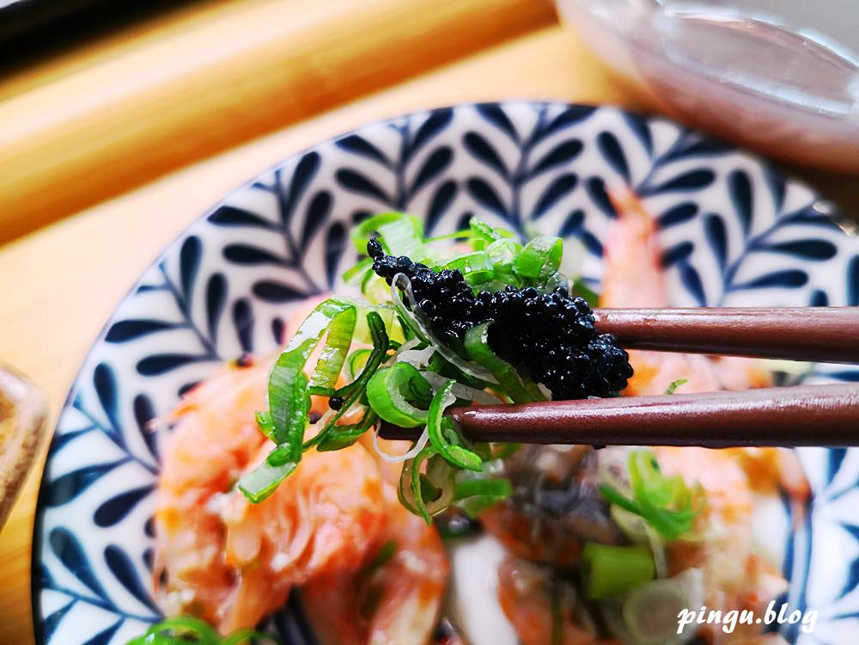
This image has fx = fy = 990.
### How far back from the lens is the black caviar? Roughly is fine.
around 5 inches

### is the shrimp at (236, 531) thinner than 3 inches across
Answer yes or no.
yes

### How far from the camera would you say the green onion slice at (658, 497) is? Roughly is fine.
around 6 inches

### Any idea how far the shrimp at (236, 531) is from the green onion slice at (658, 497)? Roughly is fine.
around 3 inches

